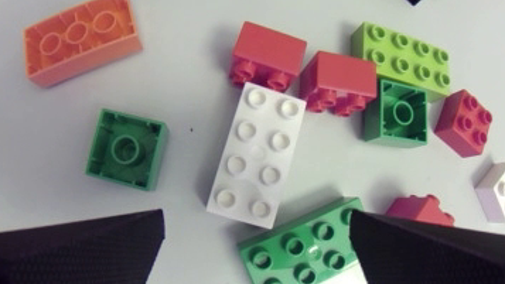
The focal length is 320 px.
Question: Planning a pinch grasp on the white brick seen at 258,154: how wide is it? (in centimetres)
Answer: 3.0 cm

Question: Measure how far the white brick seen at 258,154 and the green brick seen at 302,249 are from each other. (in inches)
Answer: 1.9 in

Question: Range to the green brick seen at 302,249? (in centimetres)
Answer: 13.9 cm

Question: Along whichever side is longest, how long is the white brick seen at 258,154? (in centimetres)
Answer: 6.3 cm

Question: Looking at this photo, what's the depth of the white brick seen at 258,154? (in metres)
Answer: 0.146 m

